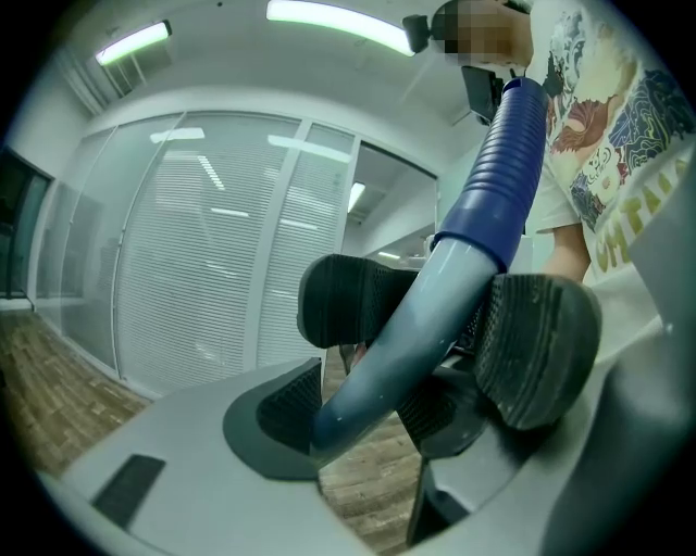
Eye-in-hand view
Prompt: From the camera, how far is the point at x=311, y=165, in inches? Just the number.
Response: 42.3

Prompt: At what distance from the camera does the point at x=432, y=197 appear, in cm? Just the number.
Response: 154.8

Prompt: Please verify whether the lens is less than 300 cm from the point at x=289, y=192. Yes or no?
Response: yes

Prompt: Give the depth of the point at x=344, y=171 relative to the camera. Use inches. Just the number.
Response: 45.4

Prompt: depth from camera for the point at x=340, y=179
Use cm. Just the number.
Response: 114.1

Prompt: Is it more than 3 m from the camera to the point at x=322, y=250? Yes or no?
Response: no

